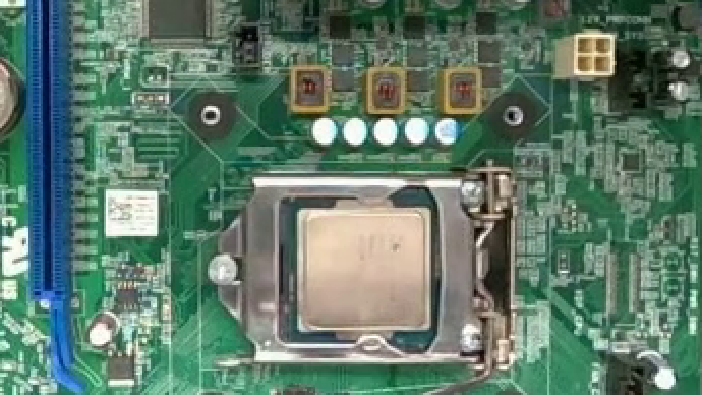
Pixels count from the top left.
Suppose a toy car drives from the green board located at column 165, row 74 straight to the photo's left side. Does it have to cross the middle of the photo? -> no
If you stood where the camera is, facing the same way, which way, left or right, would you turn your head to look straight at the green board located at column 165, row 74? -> left
